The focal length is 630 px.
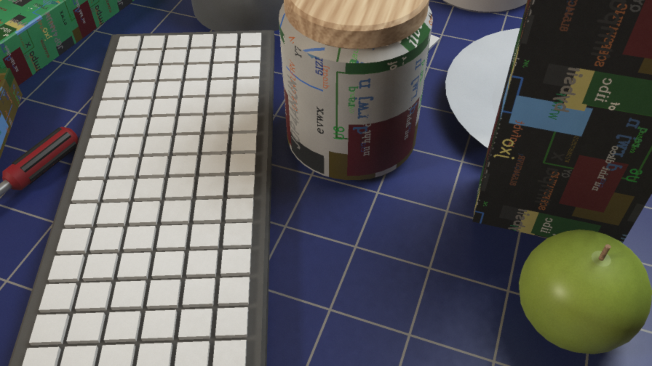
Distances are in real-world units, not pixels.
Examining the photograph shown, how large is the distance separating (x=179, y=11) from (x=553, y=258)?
0.385 metres

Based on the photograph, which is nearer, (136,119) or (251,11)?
(136,119)

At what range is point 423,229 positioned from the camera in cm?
39.0

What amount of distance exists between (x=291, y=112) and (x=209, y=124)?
2.60 inches

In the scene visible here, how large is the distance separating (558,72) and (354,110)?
0.378ft

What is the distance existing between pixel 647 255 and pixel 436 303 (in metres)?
0.133

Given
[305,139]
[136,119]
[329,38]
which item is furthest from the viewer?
[136,119]

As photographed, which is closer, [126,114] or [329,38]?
[329,38]

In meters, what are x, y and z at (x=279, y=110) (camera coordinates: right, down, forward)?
(-0.034, -0.053, 0.463)

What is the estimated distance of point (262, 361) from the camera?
0.319 meters

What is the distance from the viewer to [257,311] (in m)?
0.337

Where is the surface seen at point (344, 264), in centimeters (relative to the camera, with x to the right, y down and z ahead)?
(1.1, 4.8, 37.4)

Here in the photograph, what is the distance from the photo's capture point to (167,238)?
14.41 inches

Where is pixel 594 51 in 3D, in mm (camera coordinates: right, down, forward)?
(121, -60, 285)

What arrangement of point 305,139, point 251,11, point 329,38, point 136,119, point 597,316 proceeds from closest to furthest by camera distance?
point 597,316
point 329,38
point 305,139
point 136,119
point 251,11

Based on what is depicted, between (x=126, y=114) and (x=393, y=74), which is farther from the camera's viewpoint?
(x=126, y=114)

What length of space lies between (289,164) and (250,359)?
0.489ft

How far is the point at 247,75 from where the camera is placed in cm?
46.4

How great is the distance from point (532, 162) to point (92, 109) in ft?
0.977

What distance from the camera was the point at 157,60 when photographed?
18.74 inches

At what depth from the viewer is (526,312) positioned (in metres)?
0.326

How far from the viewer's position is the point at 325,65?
0.344 meters

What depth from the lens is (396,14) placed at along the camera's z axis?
0.334 meters
